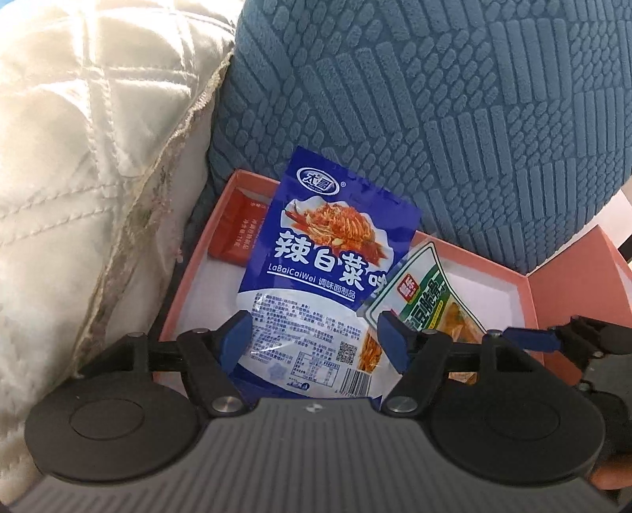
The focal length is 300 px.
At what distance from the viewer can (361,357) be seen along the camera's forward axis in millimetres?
171

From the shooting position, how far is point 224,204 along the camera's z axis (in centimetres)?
18.9

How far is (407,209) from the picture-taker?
22.3 cm

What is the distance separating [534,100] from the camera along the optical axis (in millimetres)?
138

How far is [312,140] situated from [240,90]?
0.06 m

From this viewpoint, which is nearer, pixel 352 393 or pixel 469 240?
pixel 352 393

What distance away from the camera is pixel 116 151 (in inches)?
2.86

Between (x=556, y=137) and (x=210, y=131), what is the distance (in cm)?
24.3

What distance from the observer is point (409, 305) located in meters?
0.20

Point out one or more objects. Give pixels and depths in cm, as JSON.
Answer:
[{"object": "blue snack packet", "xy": [320, 268], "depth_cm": 18.6}, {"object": "small red sachet", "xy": [237, 229], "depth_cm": 19.5}, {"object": "blue textured cushion", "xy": [454, 118], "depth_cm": 16.4}, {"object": "cream quilted pillow", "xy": [87, 158], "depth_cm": 6.4}]

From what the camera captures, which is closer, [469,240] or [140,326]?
[140,326]

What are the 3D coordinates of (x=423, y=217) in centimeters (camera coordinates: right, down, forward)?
(9.0, -2.5, 23.2)

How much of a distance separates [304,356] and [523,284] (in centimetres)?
25.2

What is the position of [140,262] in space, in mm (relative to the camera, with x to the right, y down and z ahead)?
(-68, 6, 101)

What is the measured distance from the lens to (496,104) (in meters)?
0.15

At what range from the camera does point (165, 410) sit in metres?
0.05

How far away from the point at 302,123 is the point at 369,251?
0.10m

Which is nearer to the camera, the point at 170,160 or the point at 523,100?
the point at 170,160
